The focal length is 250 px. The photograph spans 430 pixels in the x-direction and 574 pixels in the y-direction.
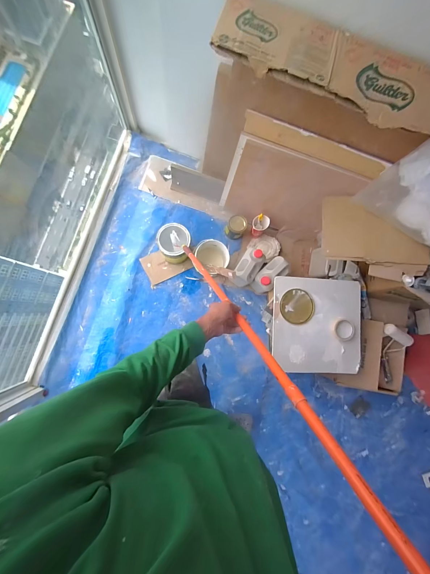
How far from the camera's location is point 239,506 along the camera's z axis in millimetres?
298

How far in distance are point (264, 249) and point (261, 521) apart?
130.8 centimetres

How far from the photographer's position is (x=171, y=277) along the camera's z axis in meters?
1.431

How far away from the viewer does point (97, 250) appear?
1384 mm

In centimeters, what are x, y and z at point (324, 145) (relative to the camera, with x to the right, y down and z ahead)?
(44.5, -57.4, 100.0)

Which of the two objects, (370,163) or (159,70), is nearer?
(370,163)

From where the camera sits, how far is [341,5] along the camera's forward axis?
119.0 centimetres

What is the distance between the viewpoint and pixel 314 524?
4.561 feet

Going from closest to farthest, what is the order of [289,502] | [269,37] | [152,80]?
[269,37]
[152,80]
[289,502]

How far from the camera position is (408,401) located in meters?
1.530

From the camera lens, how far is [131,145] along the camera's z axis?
1447mm

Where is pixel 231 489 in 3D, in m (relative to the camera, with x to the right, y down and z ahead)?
(0.021, 0.258, 0.314)

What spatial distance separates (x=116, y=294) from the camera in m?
1.394

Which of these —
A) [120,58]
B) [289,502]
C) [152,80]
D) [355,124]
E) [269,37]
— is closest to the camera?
[269,37]

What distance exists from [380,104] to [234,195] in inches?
29.18

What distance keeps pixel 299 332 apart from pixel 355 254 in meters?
0.403

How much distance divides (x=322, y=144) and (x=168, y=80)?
0.804m

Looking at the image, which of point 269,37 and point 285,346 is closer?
point 269,37

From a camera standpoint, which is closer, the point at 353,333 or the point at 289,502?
the point at 353,333

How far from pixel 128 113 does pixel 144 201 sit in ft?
1.508

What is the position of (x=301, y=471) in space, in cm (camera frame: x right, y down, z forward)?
(49.1, 104.7, 140.5)

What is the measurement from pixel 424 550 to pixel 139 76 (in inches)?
117.25

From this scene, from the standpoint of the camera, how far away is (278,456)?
1.403 meters
